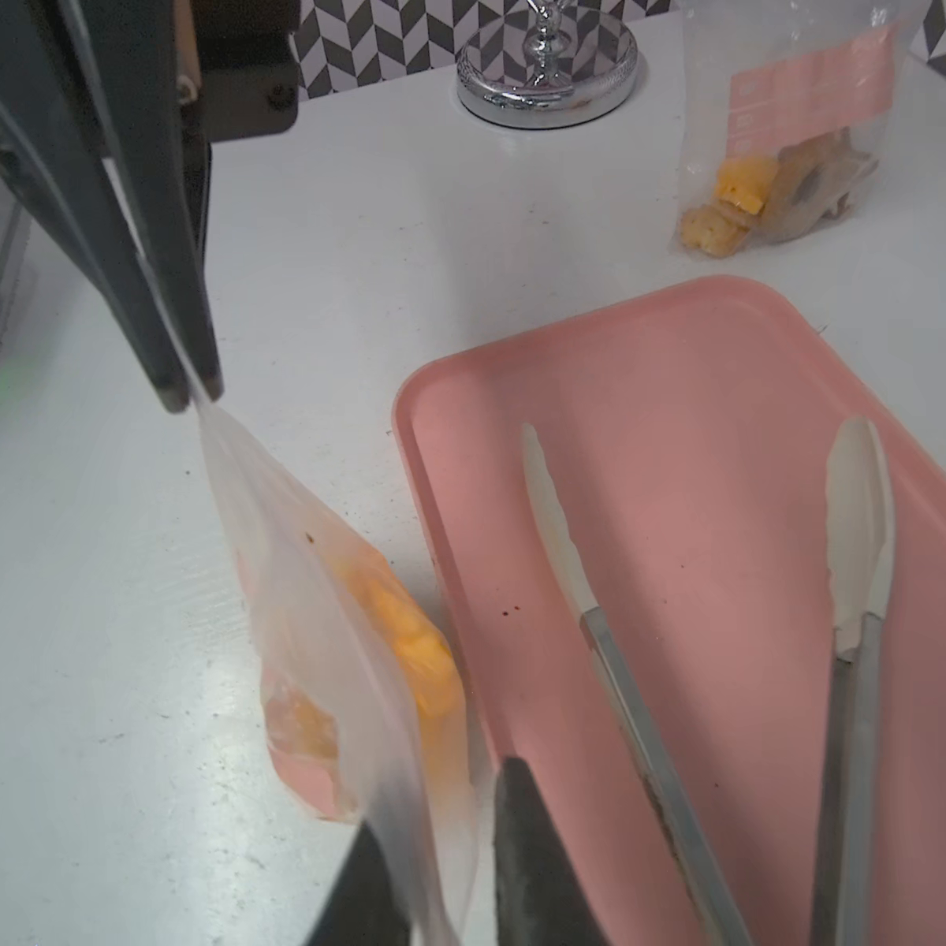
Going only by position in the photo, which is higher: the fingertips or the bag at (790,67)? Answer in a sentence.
In the photo, the bag at (790,67) appears higher than the fingertips.

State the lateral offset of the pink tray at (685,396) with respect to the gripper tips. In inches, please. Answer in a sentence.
It's 5.9 in right.

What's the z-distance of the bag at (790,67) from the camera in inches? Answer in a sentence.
Its depth is about 10.8 in.

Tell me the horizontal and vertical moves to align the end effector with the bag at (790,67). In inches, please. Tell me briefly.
Just 7.5 in right and 5.9 in up.

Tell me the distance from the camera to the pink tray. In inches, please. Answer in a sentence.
The depth is 12.0 in.

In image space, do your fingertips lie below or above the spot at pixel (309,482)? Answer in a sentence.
In the photo, the fingertips are below the spot at pixel (309,482).

